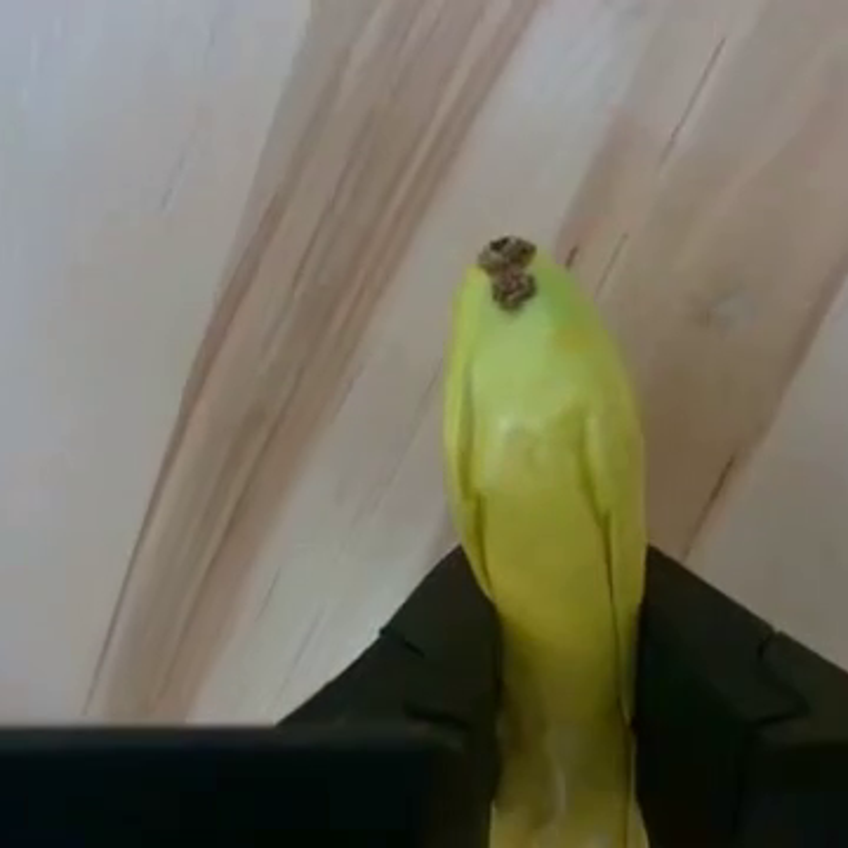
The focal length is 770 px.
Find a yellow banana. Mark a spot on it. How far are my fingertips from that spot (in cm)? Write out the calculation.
Where the fingertips would meet: at (557, 564), depth ≈ 11.0 cm
Yellow banana: at (540, 408), depth ≈ 7.7 cm
Forward = object depth - fingertip depth = 7.7 - 11.0 = -3.3 cm
Right of the fingertips ≈ -0.5 cm
Down from the fingertips ≈ -2.1 cm
Distance = √(forward² + right² + down²) = √((-3.3)² + (-0.5)² + (-2.1)²) = 3.9 cm
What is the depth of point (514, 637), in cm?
8.1
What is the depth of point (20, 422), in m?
0.116
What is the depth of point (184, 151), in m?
0.107
